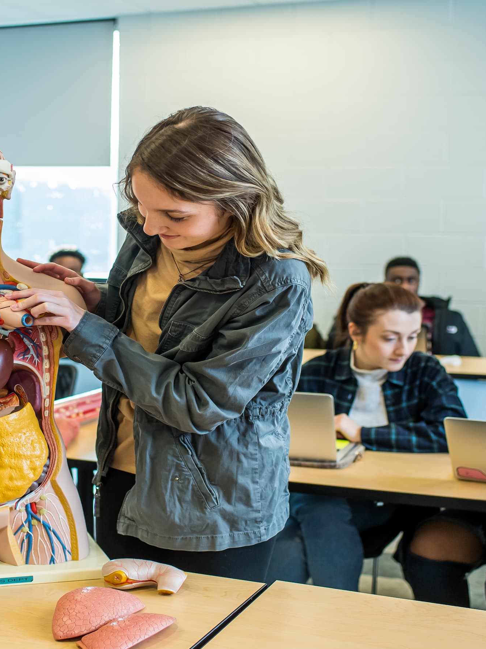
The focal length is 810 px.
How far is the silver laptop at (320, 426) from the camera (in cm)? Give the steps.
Edges: (324, 393), (324, 468)
Physical span ≈ 20.6 cm
Apparent span = 468 - 393 = 75 px
Distance from the camera = focal length * physical span / apparent span = 810 * 20.6 / 75 = 222.5 cm
